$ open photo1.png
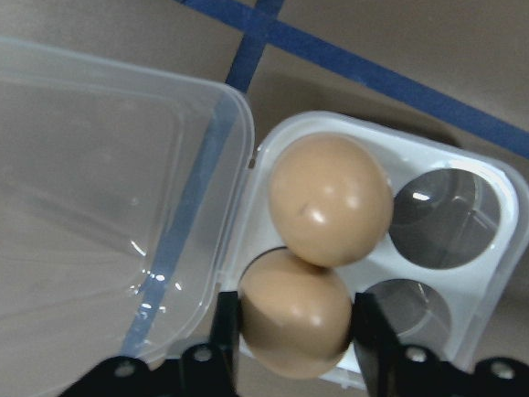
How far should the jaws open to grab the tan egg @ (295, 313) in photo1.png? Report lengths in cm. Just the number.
4.1
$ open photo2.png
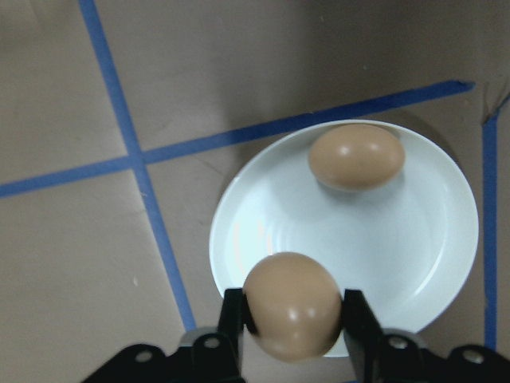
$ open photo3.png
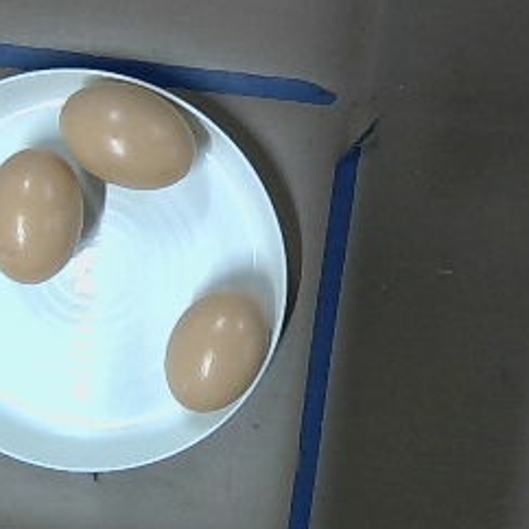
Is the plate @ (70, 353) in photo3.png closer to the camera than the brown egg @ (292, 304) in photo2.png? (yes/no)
No
